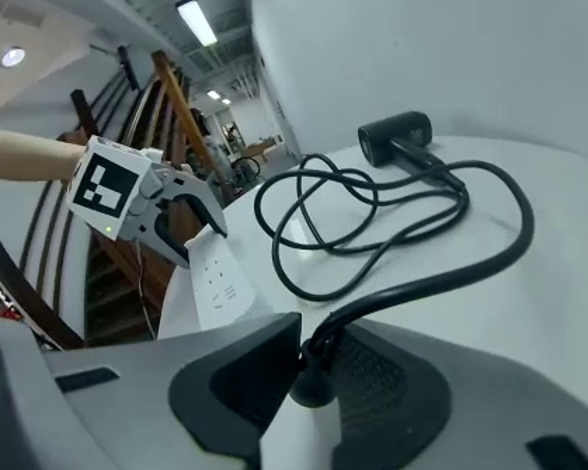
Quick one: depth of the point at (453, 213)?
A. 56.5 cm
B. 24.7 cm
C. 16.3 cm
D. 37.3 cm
C
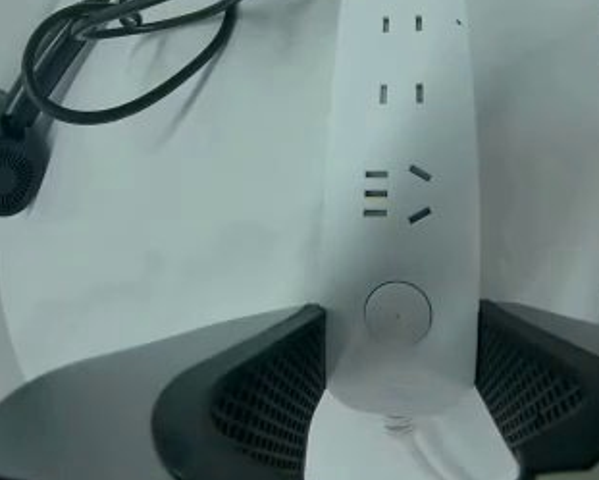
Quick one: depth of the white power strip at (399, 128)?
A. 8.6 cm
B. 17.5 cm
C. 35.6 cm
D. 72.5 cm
A
